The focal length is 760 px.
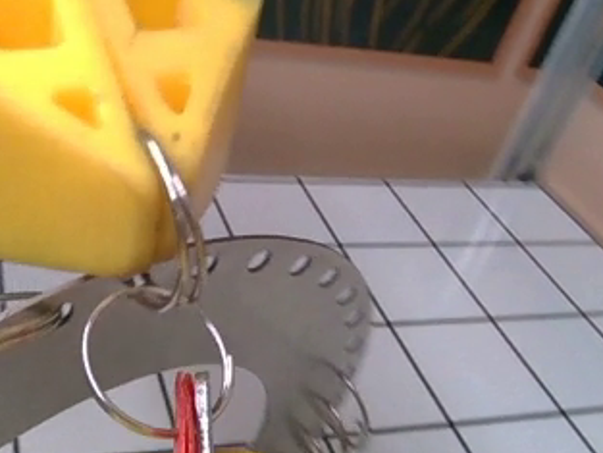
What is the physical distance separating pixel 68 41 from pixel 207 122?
1.9cm

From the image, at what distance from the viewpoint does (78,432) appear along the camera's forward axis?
45.3 centimetres

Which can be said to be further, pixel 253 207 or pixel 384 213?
pixel 384 213

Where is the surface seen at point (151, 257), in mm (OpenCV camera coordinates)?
(-17, 4, 87)

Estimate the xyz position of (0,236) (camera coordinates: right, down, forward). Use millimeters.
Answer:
(-37, 1, 90)

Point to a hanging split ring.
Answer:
(110, 405)

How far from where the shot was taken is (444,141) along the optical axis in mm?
913

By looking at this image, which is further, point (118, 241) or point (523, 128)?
point (523, 128)

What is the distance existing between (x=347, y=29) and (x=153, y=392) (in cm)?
44.1

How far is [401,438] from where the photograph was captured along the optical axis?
0.533 metres

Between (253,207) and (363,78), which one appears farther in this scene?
(363,78)

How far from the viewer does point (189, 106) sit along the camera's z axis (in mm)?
89

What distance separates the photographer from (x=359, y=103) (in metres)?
0.836

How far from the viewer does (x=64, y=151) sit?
8.0cm

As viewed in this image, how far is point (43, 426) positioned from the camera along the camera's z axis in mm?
448

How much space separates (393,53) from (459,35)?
0.074 metres

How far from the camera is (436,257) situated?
73.0 centimetres

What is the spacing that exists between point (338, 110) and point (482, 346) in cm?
30.7
